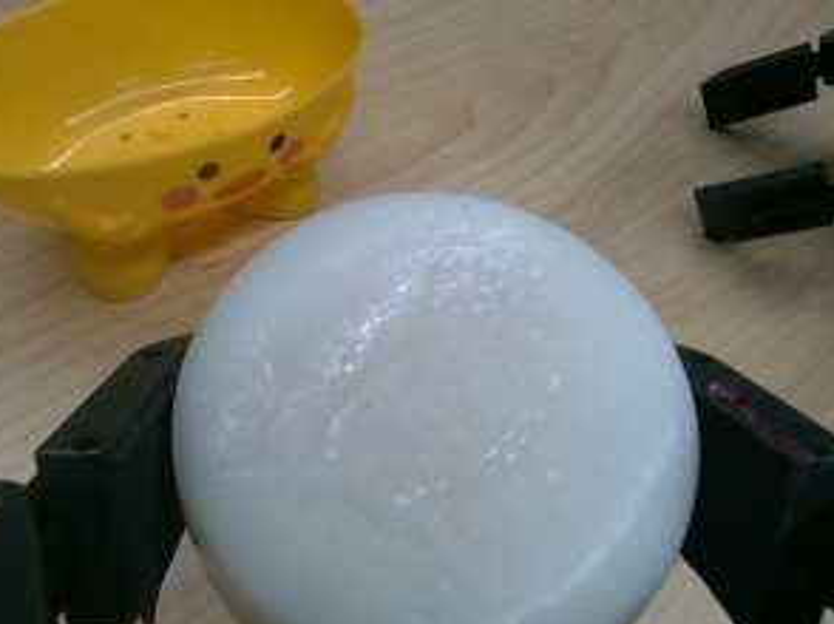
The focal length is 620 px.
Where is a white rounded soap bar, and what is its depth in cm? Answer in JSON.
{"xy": [435, 424], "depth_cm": 7.0}
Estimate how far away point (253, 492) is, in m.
0.069
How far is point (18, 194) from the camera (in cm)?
14.3
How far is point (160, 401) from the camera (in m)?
0.079
